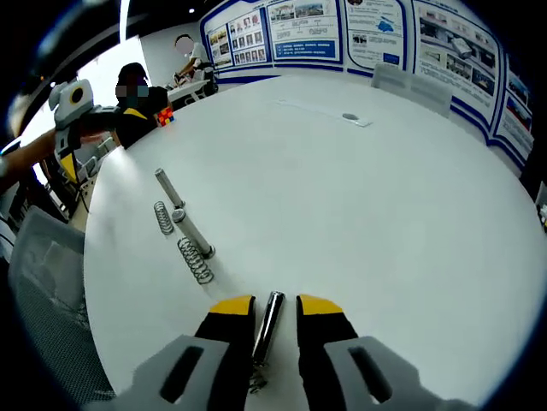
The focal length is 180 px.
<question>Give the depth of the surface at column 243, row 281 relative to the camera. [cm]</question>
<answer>Around 14.0 centimeters.</answer>
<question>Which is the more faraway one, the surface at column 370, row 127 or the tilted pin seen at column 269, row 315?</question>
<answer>It would be the surface at column 370, row 127.</answer>
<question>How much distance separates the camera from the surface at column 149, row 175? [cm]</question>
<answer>27.4 centimeters, roughly.</answer>
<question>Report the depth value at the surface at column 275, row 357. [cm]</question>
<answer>Estimated at 9.7 centimeters.</answer>
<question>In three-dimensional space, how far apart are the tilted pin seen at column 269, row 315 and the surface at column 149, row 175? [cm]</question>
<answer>Roughly 31.8 centimeters.</answer>
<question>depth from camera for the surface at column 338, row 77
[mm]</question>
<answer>Close to 1678 millimeters.</answer>
